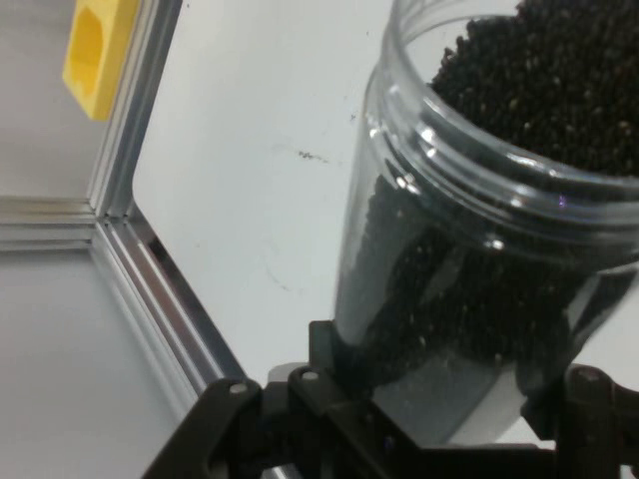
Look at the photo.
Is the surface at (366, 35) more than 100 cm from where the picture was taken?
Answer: Nope
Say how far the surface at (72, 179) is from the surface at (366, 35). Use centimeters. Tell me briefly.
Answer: Roughly 76.6 cm in a straight line.
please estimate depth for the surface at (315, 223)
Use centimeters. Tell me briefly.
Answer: Close to 49.3 cm.
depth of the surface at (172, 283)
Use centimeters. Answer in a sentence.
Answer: Its depth is about 85.1 cm.
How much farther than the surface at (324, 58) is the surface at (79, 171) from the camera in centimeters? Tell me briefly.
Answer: Looks like 59.8 cm.
